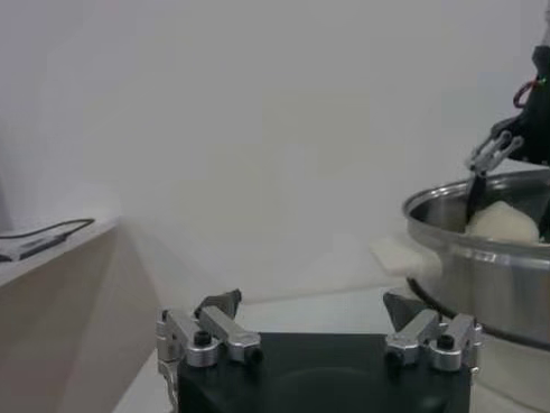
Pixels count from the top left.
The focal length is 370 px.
- the point at x=491, y=219 camera depth (millimetres): 407
- sensor-to-point at x=376, y=171 distance (millimetres): 649
- the point at x=15, y=339 z distance from camera (millimetres): 790
- the point at x=288, y=207 distance from viewpoint (millimetres): 679
- less depth (the point at x=520, y=301 vs the point at x=226, y=186): point at x=520, y=301
- the point at x=278, y=155 observed depth (millimetres): 660
